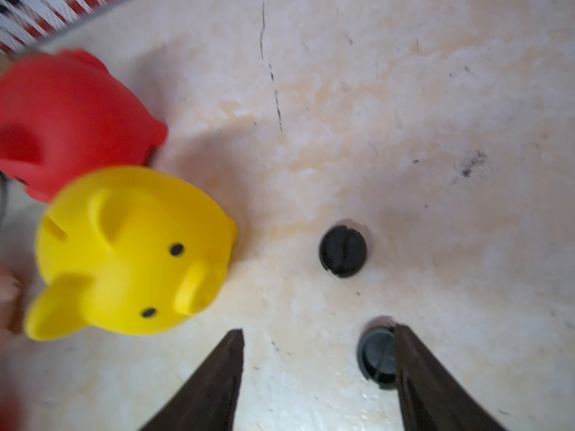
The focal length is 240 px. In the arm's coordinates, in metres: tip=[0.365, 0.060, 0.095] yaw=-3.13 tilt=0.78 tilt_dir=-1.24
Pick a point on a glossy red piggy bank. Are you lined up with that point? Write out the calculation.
Glossy red piggy bank: at (58, 123)
Where the gripper would land, going straight down: (351, 318)
Error right in the picture ≈ -0.207 m
Error up in the picture ≈ 0.130 m
Picture right, in the arm's axes = (cos(yaw), sin(yaw)) = (cos(-3.13), sin(-3.13)) = (-1.000, -0.012)
Picture up, in the arm's axes = (-sin(yaw), cos(yaw)) = (0.012, -1.000)
Move = error right * picture right + error up * picture up = -0.207 * (-1.000, -0.012) + 0.130 * (0.012, -1.000) = (0.209, -0.128) m
Target = tip + move = (0.365, 0.060) + (0.209, -0.128) = (0.574, -0.068) m
Distance to move = sqrt(0.209^2 + (-0.128)^2) = 0.245 m
Lined up (within 0.02 m)? 0.245 >= 0.02, so no
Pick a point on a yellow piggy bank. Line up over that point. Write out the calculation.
Yellow piggy bank: at (134, 238)
Where the gripper would land, going straight down: (351, 318)
Error right in the picture ≈ -0.101 m
Error up in the picture ≈ 0.043 m
Picture right, in the arm's axes = (cos(yaw), sin(yaw)) = (cos(-3.13), sin(-3.13)) = (-1.000, -0.012)
Picture up, in the arm's axes = (-sin(yaw), cos(yaw)) = (0.012, -1.000)
Move = error right * picture right + error up * picture up = -0.101 * (-1.000, -0.012) + 0.043 * (0.012, -1.000) = (0.102, -0.042) m
Target = tip + move = (0.365, 0.060) + (0.102, -0.042) = (0.467, 0.018) m
Distance to move = sqrt(0.102^2 + (-0.042)^2) = 0.110 m
Already lined up (within 0.02 m)? 0.110 >= 0.02, so no
